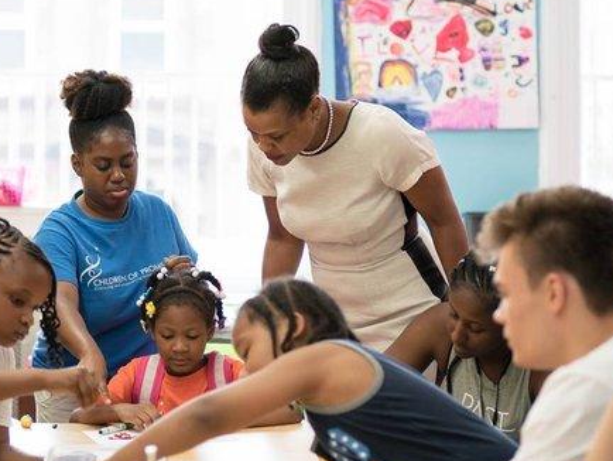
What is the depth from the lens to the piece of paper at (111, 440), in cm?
322.3
